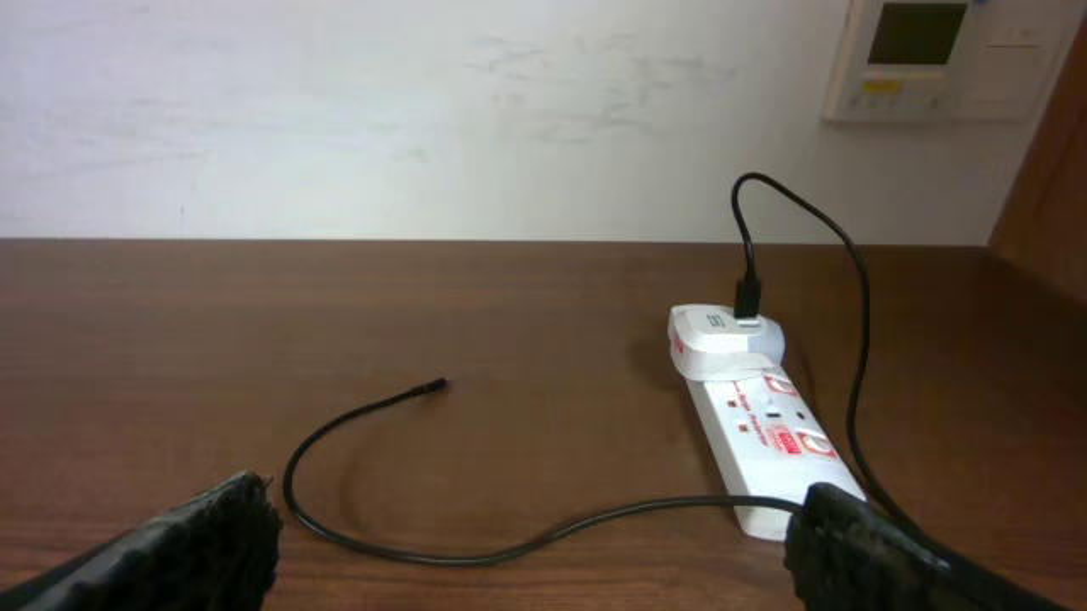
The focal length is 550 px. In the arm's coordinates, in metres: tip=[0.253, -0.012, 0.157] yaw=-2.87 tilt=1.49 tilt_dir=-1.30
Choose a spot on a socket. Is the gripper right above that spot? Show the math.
Socket: pixel (758, 408)
Going straight down, the gripper lands: below the picture
Error right in the picture ≈ 0.136 m
Error up in the picture ≈ 0.200 m
Picture right, in the arm's axes = (cos(yaw), sin(yaw)) = (cos(-2.87), sin(-2.87)) = (-0.963, -0.268)
Picture up, in the arm's axes = (-sin(yaw), cos(yaw)) = (0.268, -0.963)
Move = error right × picture right + error up × picture up = 0.136 × (-0.963, -0.268) + 0.200 × (0.268, -0.963) = (-0.077, -0.229) m
Target = tip + move = (0.253, -0.012) + (-0.077, -0.229) = (0.176, -0.241) m
Length of the move = √((-0.077)² + (-0.229)²) = 0.242 m
Lined up (within 0.02 m)? 0.242 ≥ 0.02, so no
